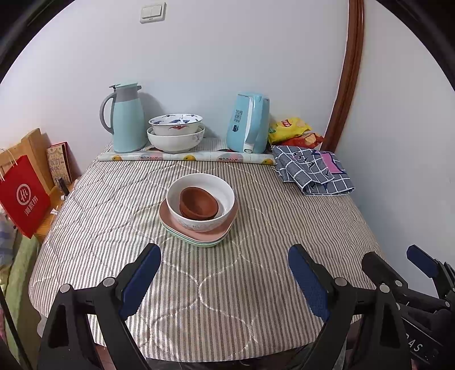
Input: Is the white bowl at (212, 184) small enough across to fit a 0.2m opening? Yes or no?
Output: Yes
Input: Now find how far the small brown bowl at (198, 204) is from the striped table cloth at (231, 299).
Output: About 0.181m
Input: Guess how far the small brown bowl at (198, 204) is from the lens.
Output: About 0.325m
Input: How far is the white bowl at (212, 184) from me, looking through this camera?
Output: About 0.352m
